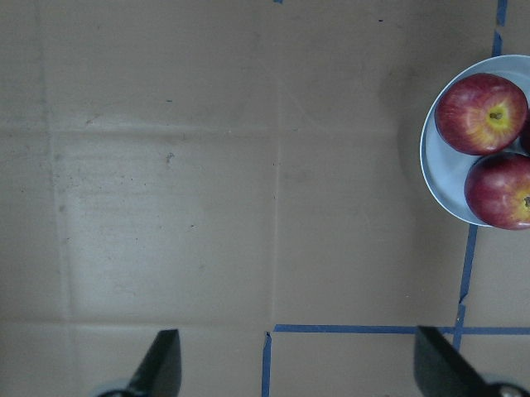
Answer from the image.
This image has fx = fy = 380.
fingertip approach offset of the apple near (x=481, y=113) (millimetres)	208
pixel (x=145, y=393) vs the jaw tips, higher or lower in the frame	lower
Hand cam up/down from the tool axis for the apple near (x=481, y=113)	up
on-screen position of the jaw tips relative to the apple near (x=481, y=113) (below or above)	below
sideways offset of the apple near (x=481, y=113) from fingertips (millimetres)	right by 184
